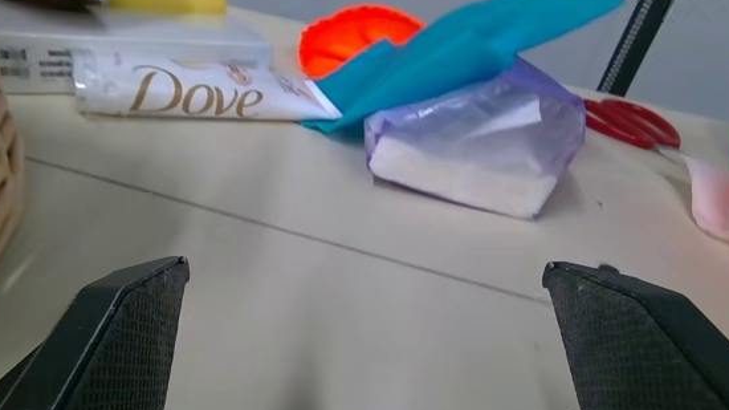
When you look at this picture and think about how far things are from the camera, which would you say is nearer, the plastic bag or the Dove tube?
The plastic bag
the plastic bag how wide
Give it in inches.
2.5 inches
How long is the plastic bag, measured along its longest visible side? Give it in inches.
3.5 inches
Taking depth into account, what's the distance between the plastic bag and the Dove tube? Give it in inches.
6.4 inches
